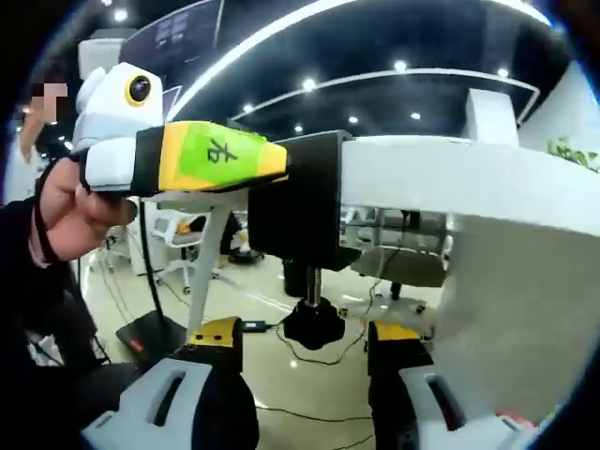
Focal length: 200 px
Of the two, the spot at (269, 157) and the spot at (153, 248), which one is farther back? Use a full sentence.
From the camera's viewpoint, the farther of the spot at (269, 157) and the spot at (153, 248) is the spot at (153, 248).
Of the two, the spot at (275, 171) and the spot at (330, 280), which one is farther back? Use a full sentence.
From the camera's viewpoint, the farther of the spot at (275, 171) and the spot at (330, 280) is the spot at (330, 280).
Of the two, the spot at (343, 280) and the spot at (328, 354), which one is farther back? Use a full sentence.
From the camera's viewpoint, the farther of the spot at (343, 280) and the spot at (328, 354) is the spot at (343, 280).
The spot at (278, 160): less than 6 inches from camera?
Yes.
